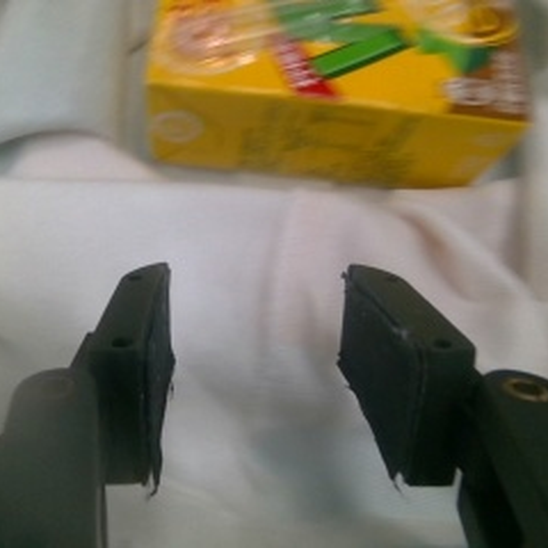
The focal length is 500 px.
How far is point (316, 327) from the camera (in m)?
0.11
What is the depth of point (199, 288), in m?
0.13
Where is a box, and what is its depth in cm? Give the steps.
Location: (336, 103)
Edge pixels: (147, 94), (528, 94)
Apparent size = 528 - 147 = 381 px
Physical size ≈ 10.4 cm
Depth = focal length * physical size / apparent size = 500 * 10.4 / 381 = 13.6 cm
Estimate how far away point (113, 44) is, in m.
0.16
